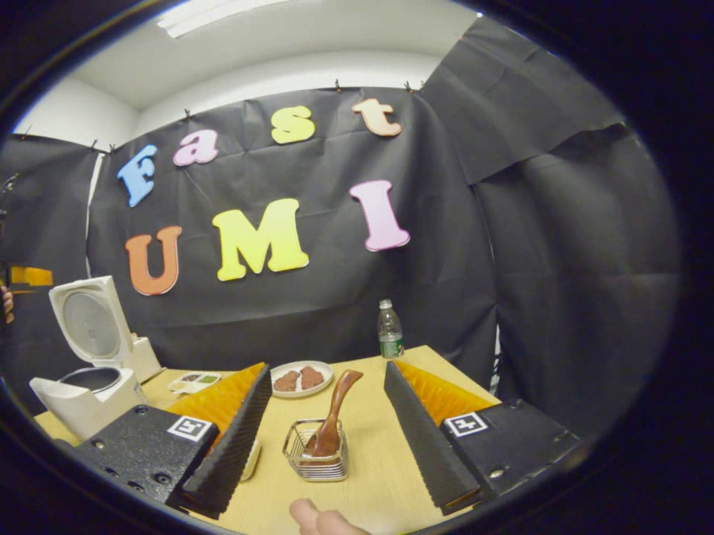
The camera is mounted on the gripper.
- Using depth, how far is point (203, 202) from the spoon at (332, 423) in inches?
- I get 38.8 in.
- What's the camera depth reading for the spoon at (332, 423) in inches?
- About 9.6 in.
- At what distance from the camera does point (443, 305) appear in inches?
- Estimated at 33.5 in.
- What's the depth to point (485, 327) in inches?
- Approximately 33.5 in.
